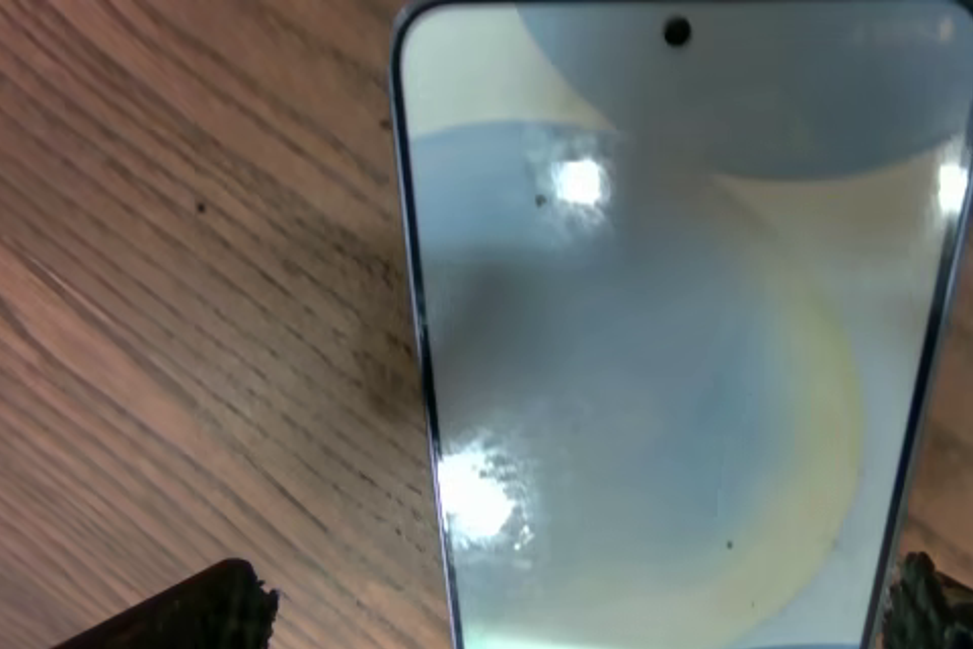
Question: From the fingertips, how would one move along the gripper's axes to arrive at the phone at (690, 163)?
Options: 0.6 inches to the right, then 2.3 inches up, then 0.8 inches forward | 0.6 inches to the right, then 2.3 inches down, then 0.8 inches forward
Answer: 0.6 inches to the right, then 2.3 inches up, then 0.8 inches forward

